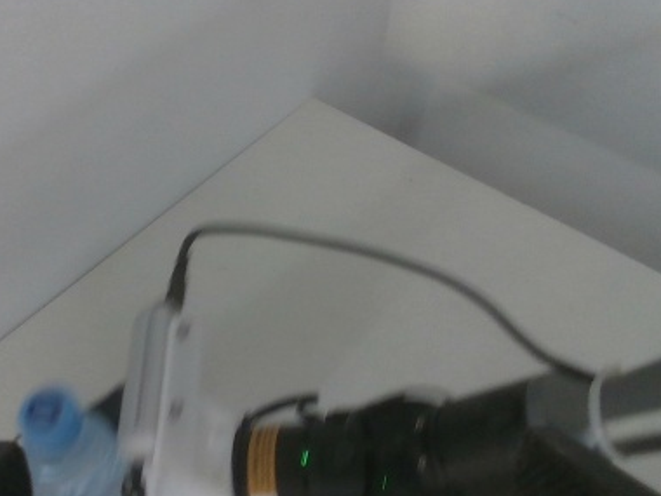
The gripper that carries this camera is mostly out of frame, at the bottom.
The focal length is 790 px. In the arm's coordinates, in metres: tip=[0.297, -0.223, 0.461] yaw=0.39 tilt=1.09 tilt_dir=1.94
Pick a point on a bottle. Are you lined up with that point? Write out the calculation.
Bottle: at (65, 448)
Where the gripper would land if it went straight down: below the image
Gap right in the image ≈ -0.099 m
Gap up in the image ≈ 0.157 m
Image right, in the arm's axes = (cos(yaw), sin(yaw)) = (cos(0.39), sin(0.39)) = (0.925, 0.380)
Image up, in the arm's axes = (-sin(yaw), cos(yaw)) = (-0.380, 0.925)
Move = gap right · image right + gap up · image up = -0.099 · (0.925, 0.380) + 0.157 · (-0.380, 0.925) = (-0.151, 0.108) m
New position = tip + move = (0.297, -0.223) + (-0.151, 0.108) = (0.146, -0.115) m
Distance to move = √((-0.151)² + 0.108²) = 0.186 m
Lined up (within 0.02 m)? 0.186 ≥ 0.02, so no
